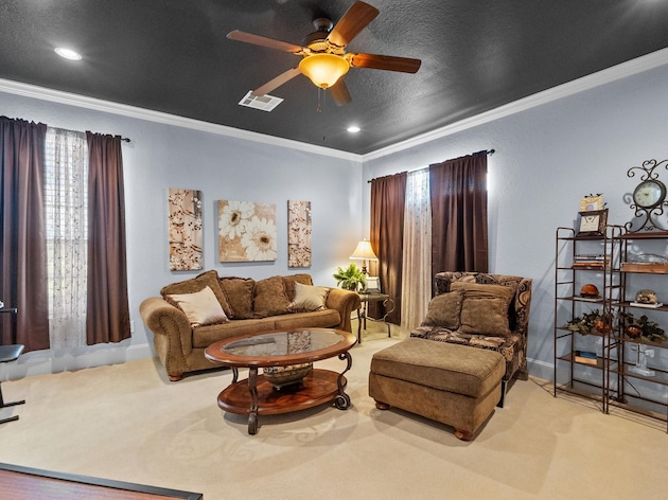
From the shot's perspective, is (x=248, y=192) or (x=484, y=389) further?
(x=248, y=192)

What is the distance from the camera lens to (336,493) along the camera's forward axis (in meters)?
1.82

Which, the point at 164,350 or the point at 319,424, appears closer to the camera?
the point at 319,424

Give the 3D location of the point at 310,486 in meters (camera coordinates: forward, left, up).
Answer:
(1.86, 0.13, -1.31)

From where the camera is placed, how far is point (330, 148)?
543 centimetres

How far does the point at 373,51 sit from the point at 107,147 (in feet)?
9.87

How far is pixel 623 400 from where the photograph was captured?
285cm

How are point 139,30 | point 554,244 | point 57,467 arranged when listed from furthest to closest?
point 554,244
point 139,30
point 57,467

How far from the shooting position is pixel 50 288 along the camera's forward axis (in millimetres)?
3431

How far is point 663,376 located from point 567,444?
1219 mm

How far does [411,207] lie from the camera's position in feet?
16.2

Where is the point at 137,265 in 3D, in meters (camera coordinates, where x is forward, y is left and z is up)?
(3.94, 2.30, -0.18)

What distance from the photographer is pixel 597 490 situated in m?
1.83

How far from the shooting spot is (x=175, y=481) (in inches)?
74.3

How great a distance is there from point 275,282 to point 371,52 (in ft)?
9.68

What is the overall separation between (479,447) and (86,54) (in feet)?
13.7

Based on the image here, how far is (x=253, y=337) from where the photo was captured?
3.11 m

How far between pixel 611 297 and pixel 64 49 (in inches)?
194

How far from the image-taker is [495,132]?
3884mm

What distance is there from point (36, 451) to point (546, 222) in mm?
4571

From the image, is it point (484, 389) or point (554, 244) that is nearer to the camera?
point (484, 389)

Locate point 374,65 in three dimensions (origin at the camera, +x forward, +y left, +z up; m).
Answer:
(2.28, -0.28, 1.25)

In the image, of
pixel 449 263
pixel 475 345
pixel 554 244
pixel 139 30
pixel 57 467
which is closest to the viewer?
pixel 57 467
